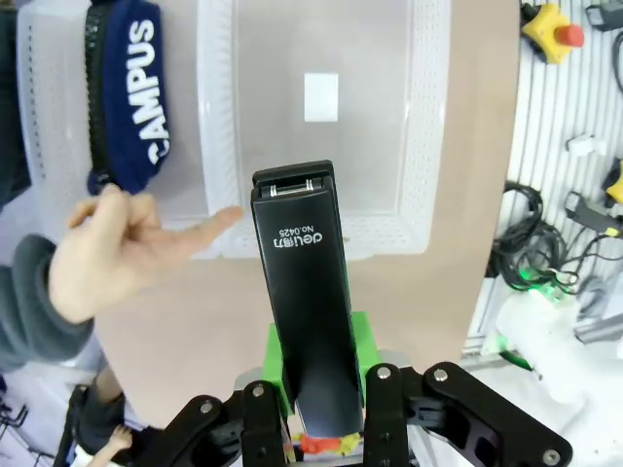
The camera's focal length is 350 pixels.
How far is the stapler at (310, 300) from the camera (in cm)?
11.8
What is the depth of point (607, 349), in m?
0.70
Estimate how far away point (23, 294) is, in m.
0.18
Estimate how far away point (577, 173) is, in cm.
54.3
